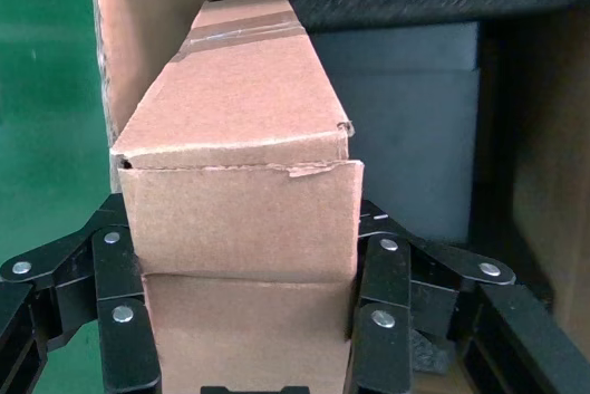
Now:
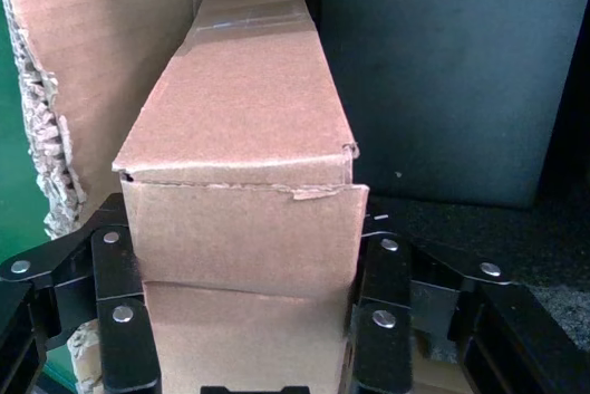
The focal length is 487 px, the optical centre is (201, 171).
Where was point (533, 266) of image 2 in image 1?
hidden
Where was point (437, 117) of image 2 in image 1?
[388, 179]
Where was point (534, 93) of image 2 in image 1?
[454, 158]
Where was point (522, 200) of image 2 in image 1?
[460, 239]
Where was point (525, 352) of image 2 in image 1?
on the gripper
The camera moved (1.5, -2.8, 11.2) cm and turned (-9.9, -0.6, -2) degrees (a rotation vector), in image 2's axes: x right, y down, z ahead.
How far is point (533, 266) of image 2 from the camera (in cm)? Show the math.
Same point in image 1: hidden, so can't triangulate
Depth ≈ 31.4 cm
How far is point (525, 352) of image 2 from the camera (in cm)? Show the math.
Same point in image 1: it moves with the camera, so can't triangulate
Depth ≈ 9.2 cm
